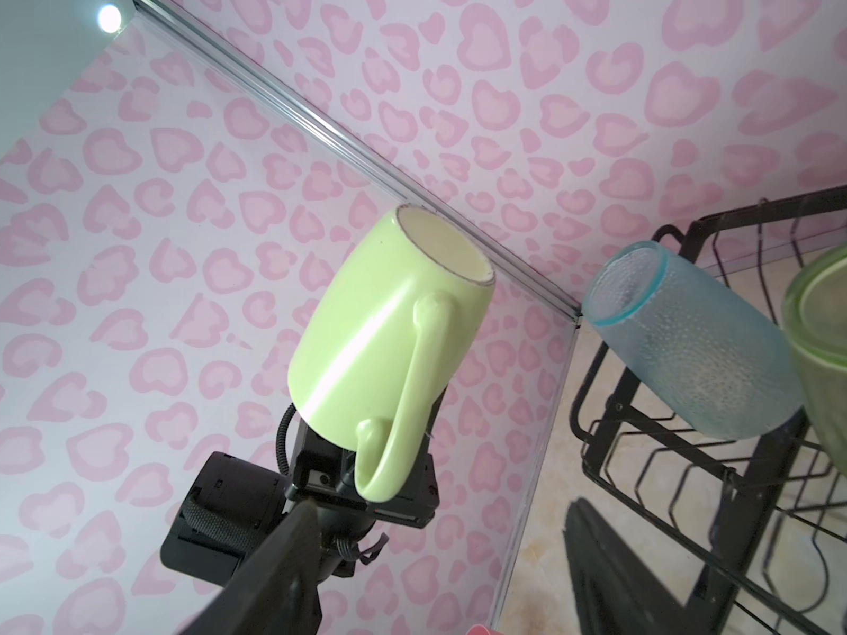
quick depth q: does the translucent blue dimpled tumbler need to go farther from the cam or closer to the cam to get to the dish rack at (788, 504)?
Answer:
farther
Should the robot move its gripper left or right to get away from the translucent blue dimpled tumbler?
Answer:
left
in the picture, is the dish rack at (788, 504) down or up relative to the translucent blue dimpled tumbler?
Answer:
down
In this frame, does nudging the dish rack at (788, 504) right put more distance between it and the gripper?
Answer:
yep
